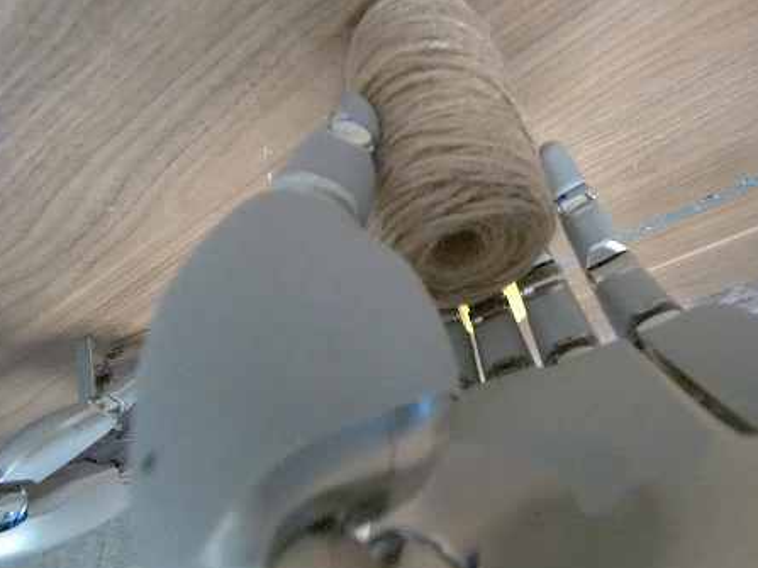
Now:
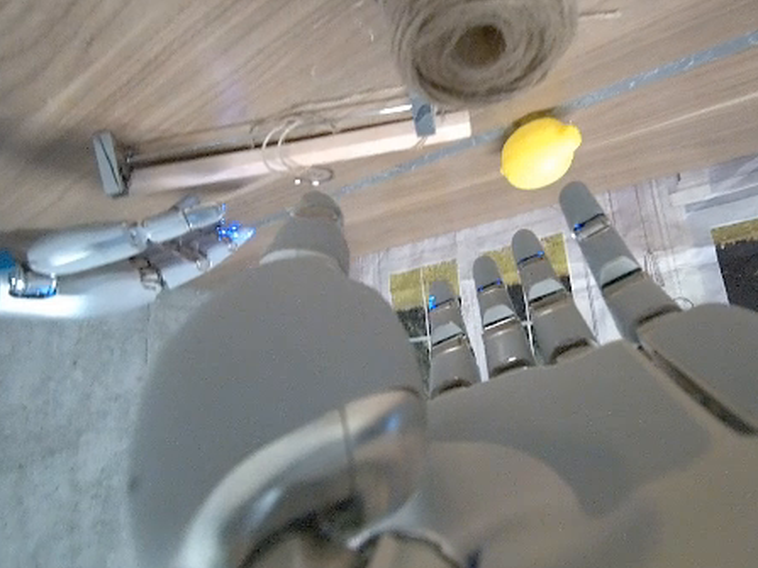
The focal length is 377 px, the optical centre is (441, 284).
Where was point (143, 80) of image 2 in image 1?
[138, 288]
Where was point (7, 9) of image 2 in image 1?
[17, 247]
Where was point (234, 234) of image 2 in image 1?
hidden
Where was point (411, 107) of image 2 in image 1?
hidden
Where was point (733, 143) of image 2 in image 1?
[705, 283]
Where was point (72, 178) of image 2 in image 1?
[51, 379]
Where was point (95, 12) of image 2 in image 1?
[101, 241]
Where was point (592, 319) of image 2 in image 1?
hidden
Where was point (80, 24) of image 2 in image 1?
[84, 251]
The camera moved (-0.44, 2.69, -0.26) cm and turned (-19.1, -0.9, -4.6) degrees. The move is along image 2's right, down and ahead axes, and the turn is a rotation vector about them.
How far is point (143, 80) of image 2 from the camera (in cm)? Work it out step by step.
Same point in image 1: (138, 288)
Lens distortion: small, but non-square pixels can throw off triangulation
Depth by eye ≈ 27.4 cm
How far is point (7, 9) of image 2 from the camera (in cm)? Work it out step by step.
Same point in image 1: (17, 247)
Lens distortion: small, but non-square pixels can throw off triangulation
Depth by eye ≈ 21.4 cm
